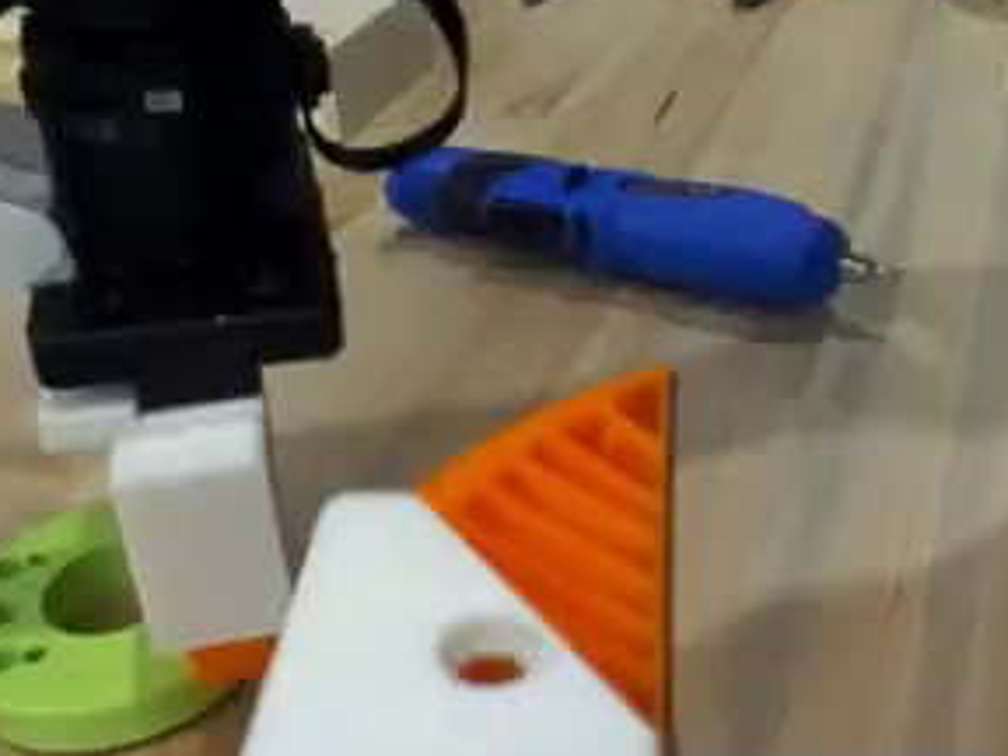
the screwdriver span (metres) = 0.215
